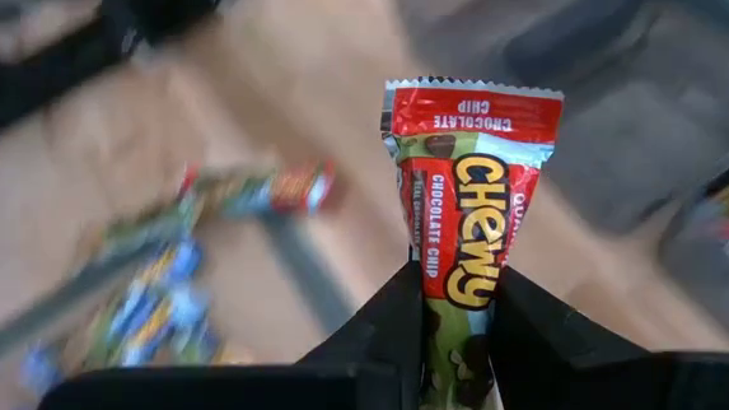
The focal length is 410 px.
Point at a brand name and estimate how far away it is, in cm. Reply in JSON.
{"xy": [481, 172], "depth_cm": 9.6}
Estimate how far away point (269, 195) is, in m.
0.32
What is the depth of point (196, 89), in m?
0.41
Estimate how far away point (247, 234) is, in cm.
32.9
